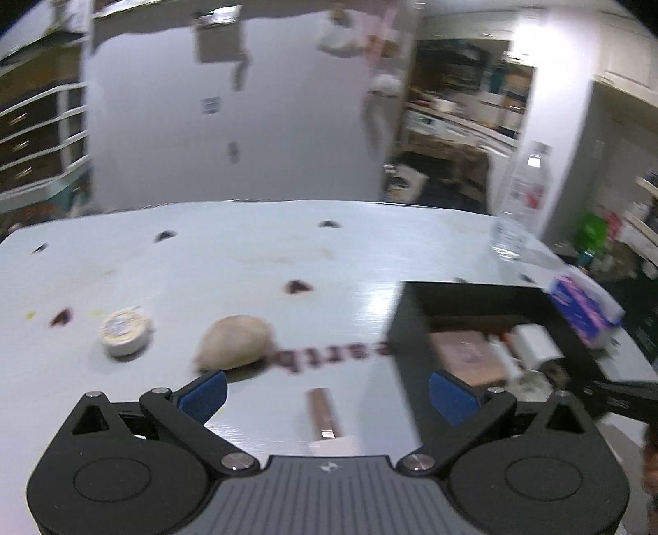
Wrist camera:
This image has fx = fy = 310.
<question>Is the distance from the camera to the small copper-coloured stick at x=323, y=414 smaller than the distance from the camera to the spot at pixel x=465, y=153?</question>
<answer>yes</answer>
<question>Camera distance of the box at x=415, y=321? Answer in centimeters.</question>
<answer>It's roughly 23.8 centimeters from the lens.</answer>
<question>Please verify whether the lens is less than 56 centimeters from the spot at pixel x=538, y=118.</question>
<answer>no</answer>
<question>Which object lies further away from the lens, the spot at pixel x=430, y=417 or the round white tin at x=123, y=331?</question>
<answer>It would be the round white tin at x=123, y=331.</answer>
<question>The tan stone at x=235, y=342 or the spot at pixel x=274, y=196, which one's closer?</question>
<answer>Should be the tan stone at x=235, y=342.</answer>
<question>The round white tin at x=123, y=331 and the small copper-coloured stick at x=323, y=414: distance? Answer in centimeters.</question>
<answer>Best guess: 19.7 centimeters.</answer>
